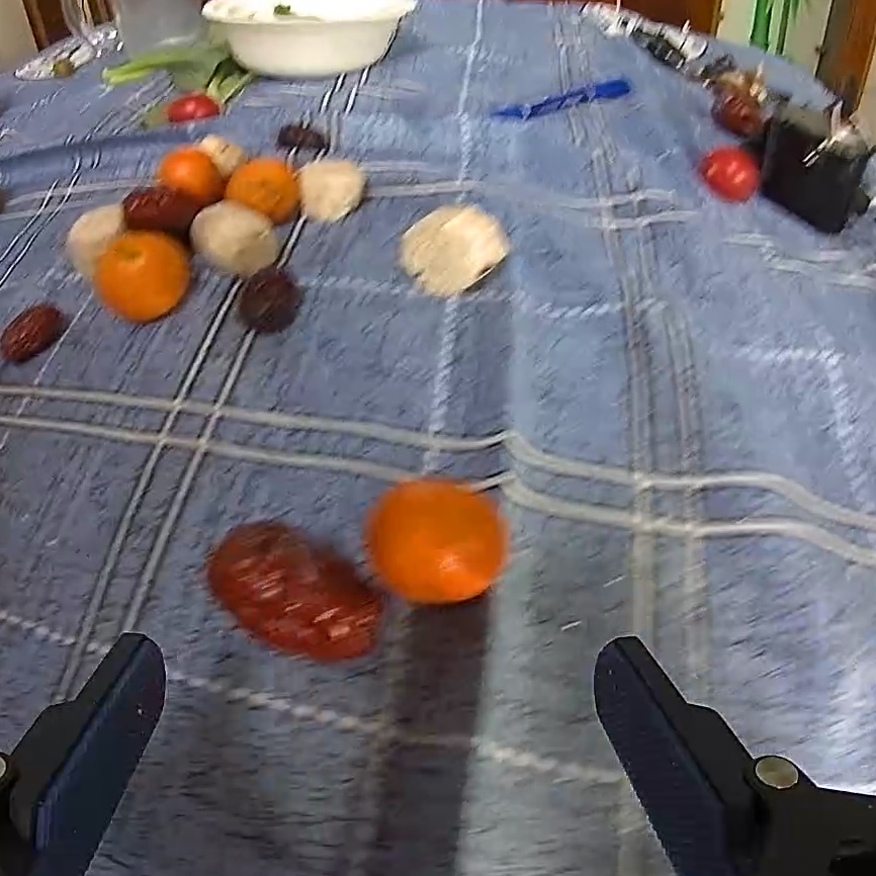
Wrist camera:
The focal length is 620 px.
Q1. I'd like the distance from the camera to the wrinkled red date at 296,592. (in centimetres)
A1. Maybe 14.1 centimetres.

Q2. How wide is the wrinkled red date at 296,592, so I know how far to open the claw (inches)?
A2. Around 1.1 inches across.

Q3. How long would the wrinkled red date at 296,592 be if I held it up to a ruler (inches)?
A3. Roughly 1.8 inches.

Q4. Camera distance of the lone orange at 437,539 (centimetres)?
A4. Depth: 13.8 centimetres.

